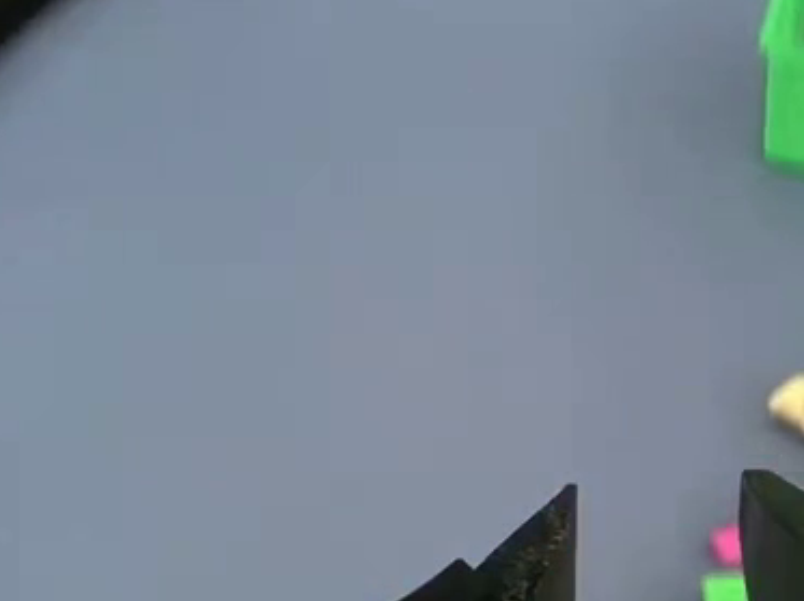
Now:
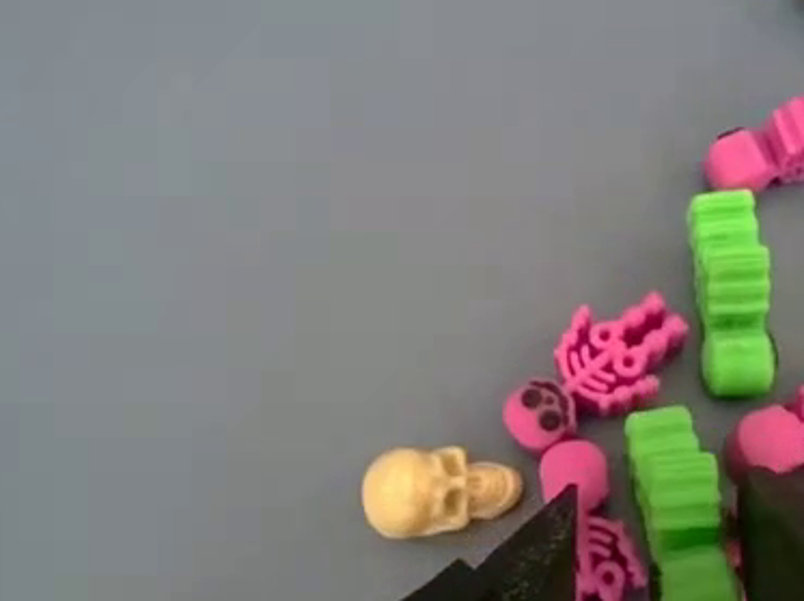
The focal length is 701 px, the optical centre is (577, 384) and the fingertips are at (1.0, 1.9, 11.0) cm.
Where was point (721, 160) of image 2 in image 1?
[720, 545]
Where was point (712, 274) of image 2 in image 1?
out of view
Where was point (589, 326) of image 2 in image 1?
out of view
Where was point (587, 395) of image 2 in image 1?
out of view
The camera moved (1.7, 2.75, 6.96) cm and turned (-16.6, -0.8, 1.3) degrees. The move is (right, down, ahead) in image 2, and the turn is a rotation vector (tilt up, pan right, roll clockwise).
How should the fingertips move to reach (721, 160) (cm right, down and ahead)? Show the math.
Same point in image 1: (720, 545)
Lens distortion: small
Corrected for the turn = (720, 545) rotated by (16.6, 0.8, -1.3) degrees = (728, 336)
Shift in y = 336 − 160 = 176 px
Pixels from centre = 336 − 384 = -48 px
Depth = (focal length × move down − pixels from centre × move ahead) ÷ shift = (701 × 2.75 − (-48) × 6.96) ÷ 176 = (1927.75 − (-334.08)) ÷ 176 = 2261.83 ÷ 176 = 12.9 cm
Right of the camera = (x − centre x) × depth ÷ focal length = (721 − 577) × 12.9 ÷ 701 = 2.6 cm
Down from the camera = (y − centre y) × depth ÷ focal length = (160 − 384) × 12.9 ÷ 701 = -4.1 cm
Offset = (right, down, depth) − fingertips = (2.6, -4.1, 12.9) − (1.0, 1.9, 11.0) = (1.6, -6.0, 1.9) cm
If I closed now, would that point be between the fingertips? no
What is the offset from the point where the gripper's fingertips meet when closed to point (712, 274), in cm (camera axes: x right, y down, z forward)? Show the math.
Same point in image 1: out of view, so can't triangulate
Estimated depth ≈ 11.4 cm
Right of the camera = (x − centre x) × depth ÷ focal length = (712 − 577) × 11.4 ÷ 701 = 2.2 cm
Down from the camera = (y − centre y) × depth ÷ focal length = (274 − 384) × 11.4 ÷ 701 = -1.8 cm
Offset = (right, down, depth) − fingertips = (2.2, -1.8, 11.4) − (1.0, 1.9, 11.0) = (1.2, -3.7, 0.4) cm
If I closed now, would that point be between the fingertips? no
